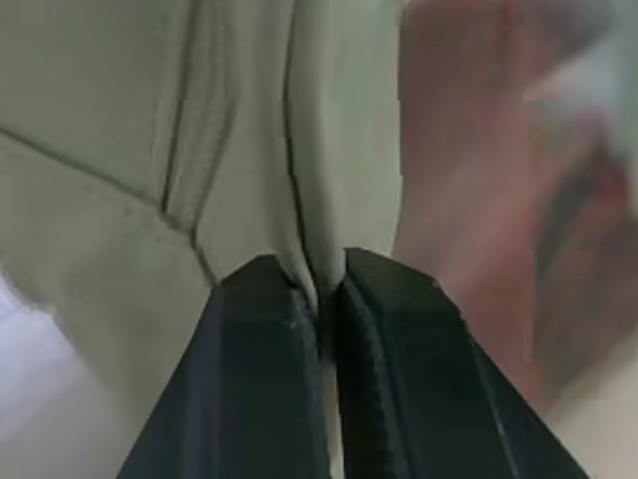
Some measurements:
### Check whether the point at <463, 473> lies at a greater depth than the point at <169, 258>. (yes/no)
no

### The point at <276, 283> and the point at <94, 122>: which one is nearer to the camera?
the point at <276, 283>

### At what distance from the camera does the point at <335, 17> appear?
8.4 cm

